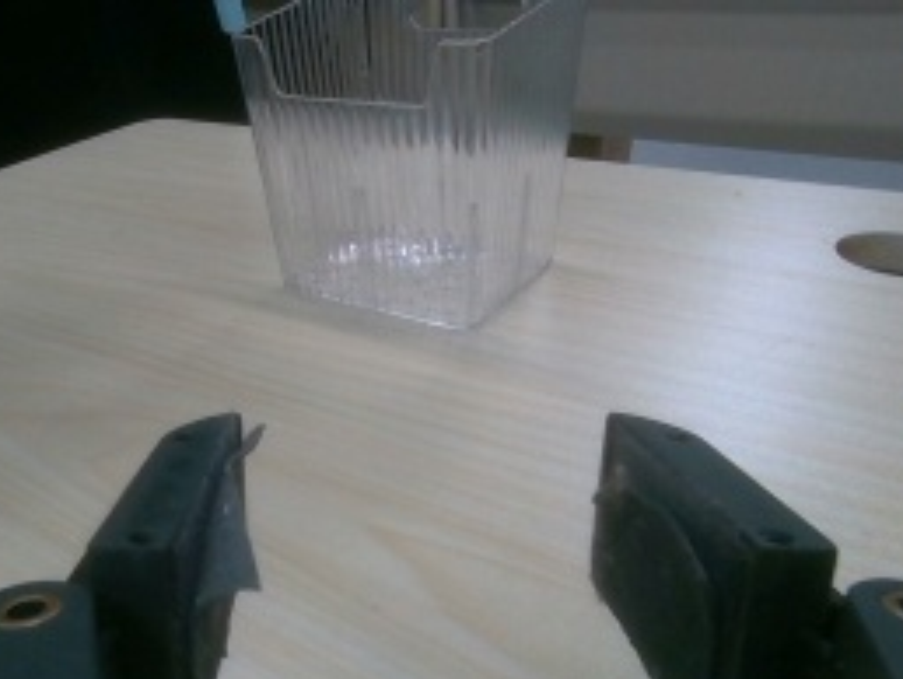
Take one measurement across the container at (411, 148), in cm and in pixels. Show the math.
Physical size ~ 12.3 cm
Opposite edges: (260, 166), (561, 166)
Size in the image = 561 - 260 = 301 px
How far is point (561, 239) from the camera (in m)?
0.365
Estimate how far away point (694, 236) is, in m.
0.358
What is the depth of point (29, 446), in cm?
25.9
